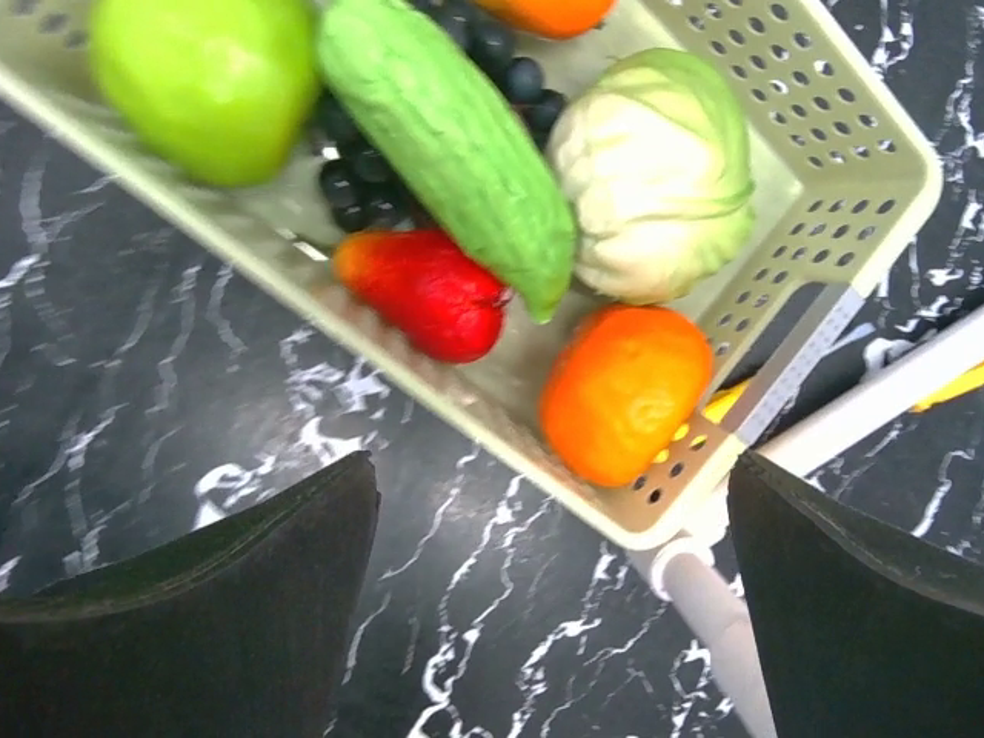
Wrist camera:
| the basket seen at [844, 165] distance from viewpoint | 12.2 inches |
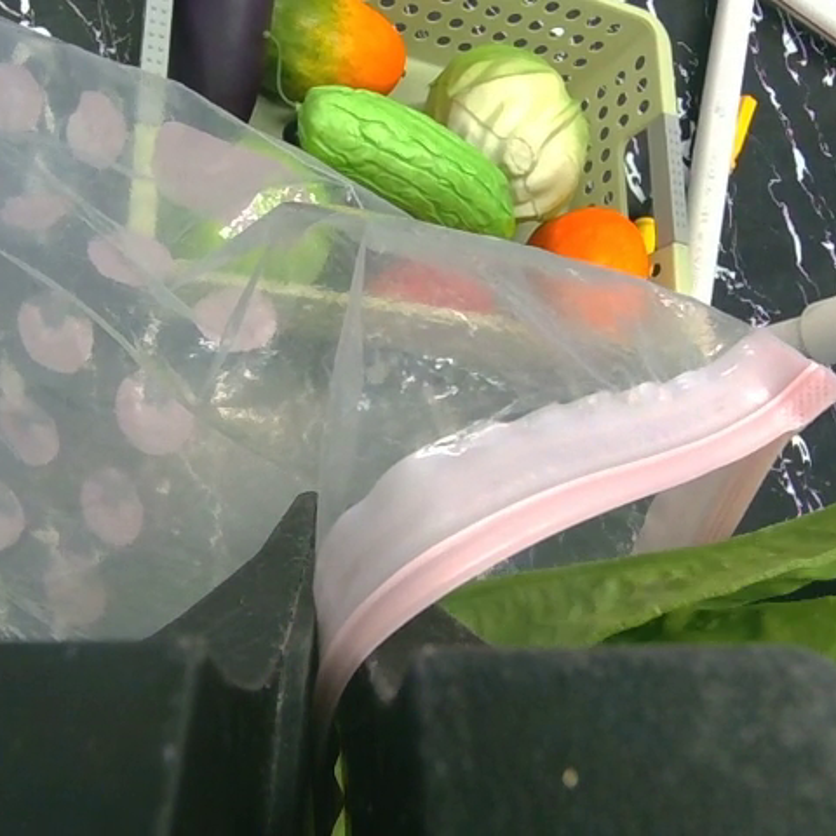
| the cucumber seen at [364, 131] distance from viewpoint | 13.3 inches |
